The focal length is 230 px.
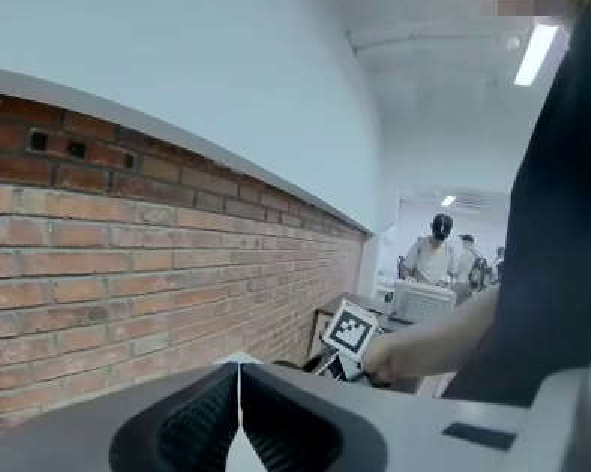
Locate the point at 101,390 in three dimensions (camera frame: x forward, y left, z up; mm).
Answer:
(339, 448, -380)

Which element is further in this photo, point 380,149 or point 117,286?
point 380,149

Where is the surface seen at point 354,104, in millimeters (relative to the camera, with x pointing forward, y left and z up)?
(1626, -475, 975)

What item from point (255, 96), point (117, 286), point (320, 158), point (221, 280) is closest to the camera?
point (117, 286)

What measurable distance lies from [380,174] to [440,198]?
2663 millimetres

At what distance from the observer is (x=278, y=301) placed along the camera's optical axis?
111.0 cm

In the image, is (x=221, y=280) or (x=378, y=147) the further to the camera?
(x=378, y=147)

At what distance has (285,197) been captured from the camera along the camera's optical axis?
1.06 meters

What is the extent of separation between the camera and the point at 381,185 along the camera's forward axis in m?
3.17

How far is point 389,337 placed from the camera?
0.35 m

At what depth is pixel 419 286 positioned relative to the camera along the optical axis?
1587mm

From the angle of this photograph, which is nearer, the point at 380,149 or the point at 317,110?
the point at 317,110

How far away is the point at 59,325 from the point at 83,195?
0.28m

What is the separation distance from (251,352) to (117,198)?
0.85 meters

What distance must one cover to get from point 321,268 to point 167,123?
142.1cm

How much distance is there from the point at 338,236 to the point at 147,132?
168.5cm

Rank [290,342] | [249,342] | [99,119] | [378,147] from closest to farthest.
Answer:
1. [99,119]
2. [249,342]
3. [290,342]
4. [378,147]

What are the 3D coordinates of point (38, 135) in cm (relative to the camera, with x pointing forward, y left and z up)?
(22.5, 44.1, 20.3)

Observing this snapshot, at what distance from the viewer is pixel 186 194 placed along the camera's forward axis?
1.848 ft

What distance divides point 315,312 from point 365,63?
2.44 m

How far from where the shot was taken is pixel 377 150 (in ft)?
8.90

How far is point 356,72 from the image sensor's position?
1.70 meters

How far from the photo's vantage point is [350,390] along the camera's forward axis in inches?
3.14
